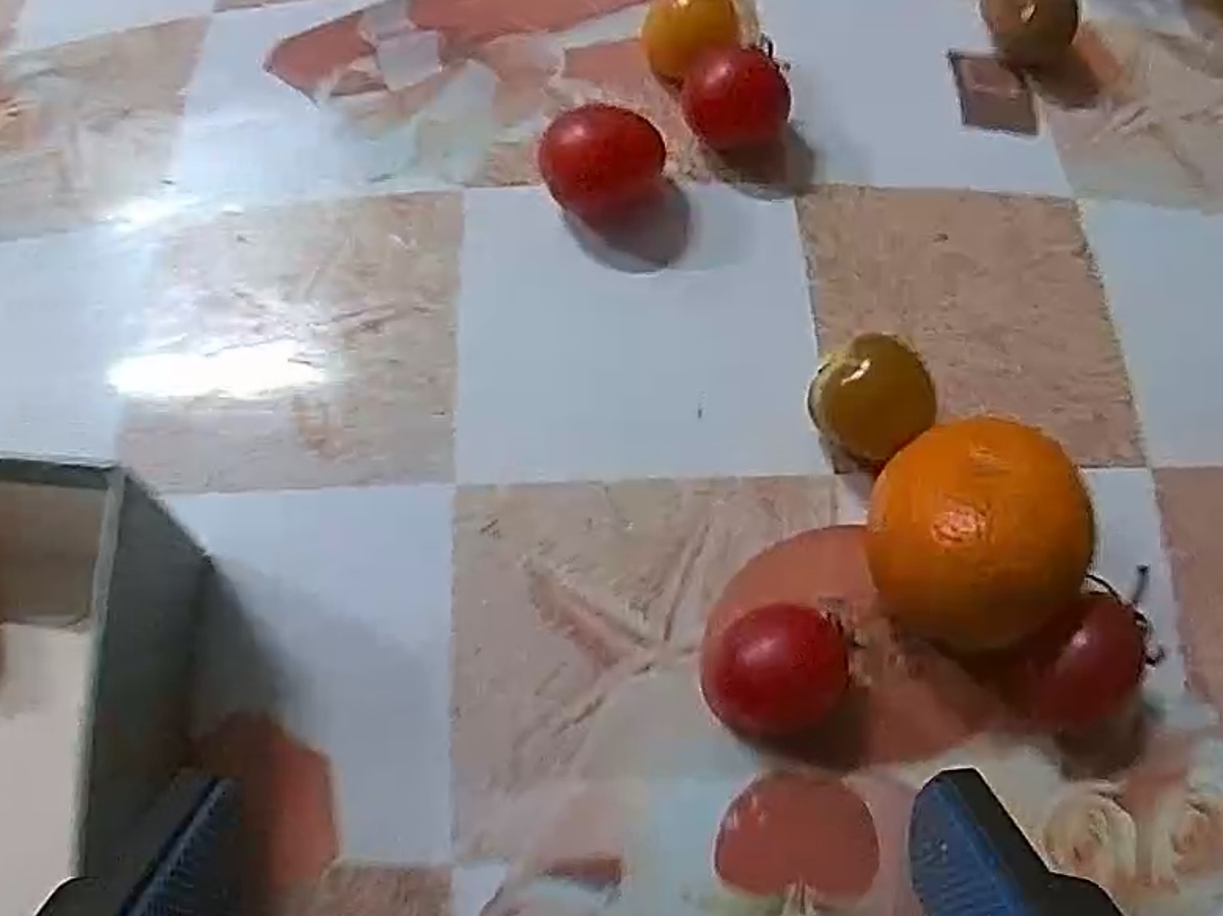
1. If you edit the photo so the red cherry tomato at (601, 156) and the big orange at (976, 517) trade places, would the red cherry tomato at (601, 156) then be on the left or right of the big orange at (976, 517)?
Right.
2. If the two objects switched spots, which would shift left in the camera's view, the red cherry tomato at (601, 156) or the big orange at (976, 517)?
The big orange.
